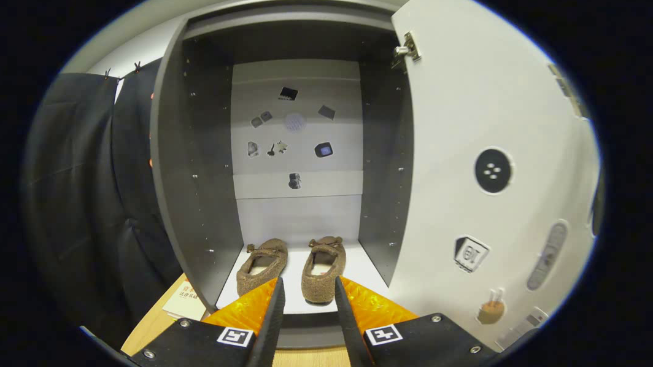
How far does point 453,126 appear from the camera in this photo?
17.1 centimetres

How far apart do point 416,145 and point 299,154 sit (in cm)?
31.9

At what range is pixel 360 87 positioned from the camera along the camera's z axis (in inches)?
19.67

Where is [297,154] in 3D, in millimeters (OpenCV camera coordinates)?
(-73, -85, 501)

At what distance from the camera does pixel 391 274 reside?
0.34m

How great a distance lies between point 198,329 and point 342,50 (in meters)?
0.56

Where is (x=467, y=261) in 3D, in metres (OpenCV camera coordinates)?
(0.137, 0.080, 0.143)

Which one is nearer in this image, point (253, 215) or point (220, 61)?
point (220, 61)

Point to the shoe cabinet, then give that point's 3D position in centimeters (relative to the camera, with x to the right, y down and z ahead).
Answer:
[197,170], at (-21.7, -3.0, 29.2)

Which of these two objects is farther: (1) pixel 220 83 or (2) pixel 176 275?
(2) pixel 176 275

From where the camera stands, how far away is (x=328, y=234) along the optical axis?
547 mm

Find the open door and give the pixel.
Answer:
(486,108)

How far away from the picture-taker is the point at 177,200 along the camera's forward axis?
226 mm

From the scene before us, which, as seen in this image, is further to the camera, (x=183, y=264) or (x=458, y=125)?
(x=183, y=264)

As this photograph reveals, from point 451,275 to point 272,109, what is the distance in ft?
1.74

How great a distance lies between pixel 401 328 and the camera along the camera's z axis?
0.201 feet

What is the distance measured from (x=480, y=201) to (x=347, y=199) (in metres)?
0.40

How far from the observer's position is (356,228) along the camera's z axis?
0.56 metres

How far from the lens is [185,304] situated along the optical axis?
39.5 centimetres
